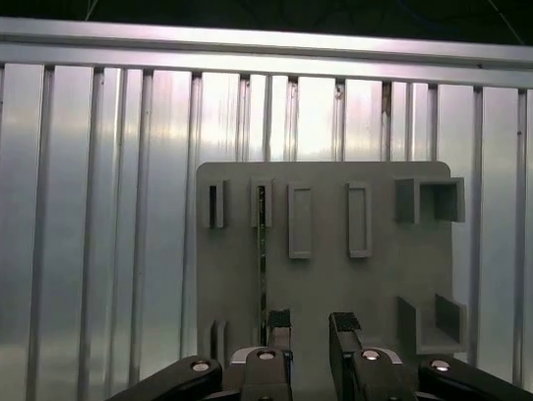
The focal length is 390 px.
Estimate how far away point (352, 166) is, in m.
0.314
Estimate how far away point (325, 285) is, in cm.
31.0
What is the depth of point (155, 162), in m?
0.317
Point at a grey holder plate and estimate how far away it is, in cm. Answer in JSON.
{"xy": [359, 234], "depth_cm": 30.5}
